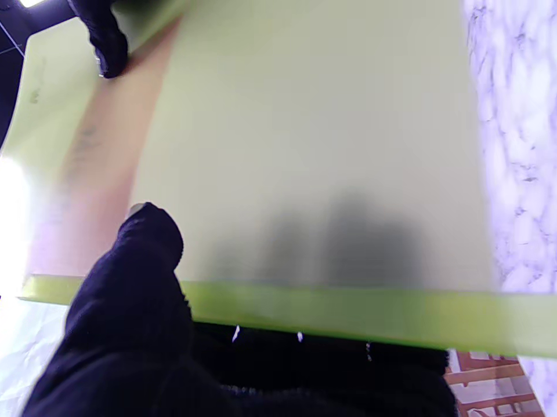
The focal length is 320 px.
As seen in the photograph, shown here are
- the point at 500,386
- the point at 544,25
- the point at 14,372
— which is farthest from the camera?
the point at 14,372

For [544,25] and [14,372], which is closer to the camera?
[544,25]

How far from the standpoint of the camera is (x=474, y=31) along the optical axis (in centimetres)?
39.6

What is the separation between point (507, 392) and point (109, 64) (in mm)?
730

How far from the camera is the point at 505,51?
34.6cm

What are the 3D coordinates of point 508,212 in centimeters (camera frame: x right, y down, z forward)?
(25.7, 0.6, 38.2)

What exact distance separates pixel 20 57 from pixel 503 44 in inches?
138.06

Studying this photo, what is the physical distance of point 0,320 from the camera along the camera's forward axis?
711mm

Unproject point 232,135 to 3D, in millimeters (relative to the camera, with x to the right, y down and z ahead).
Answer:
(-22, -34, 147)

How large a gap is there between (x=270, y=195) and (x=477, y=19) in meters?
0.400

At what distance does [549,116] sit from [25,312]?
1.011 meters

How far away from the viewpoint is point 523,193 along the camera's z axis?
0.351 m

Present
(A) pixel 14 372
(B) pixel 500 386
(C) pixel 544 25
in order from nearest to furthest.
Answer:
(C) pixel 544 25 < (B) pixel 500 386 < (A) pixel 14 372

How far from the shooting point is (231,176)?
0.457 feet

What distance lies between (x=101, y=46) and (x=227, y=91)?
102 millimetres

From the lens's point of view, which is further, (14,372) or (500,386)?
(14,372)

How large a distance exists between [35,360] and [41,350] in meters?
0.022

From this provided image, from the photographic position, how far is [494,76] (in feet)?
1.211

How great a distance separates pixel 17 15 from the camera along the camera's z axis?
2391 mm

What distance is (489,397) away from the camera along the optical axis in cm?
56.0

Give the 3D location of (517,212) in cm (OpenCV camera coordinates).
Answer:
(25.5, 0.5, 36.5)

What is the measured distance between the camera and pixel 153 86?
0.177m
